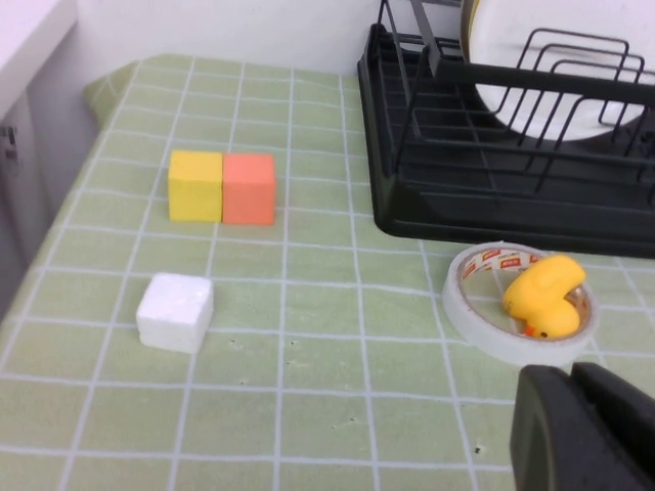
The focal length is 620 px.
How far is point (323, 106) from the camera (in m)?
0.62
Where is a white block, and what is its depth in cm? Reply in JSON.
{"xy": [175, 310], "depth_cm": 35.0}
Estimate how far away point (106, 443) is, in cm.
31.2
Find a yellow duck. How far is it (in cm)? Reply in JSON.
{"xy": [542, 298], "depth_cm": 38.1}
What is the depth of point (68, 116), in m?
0.71
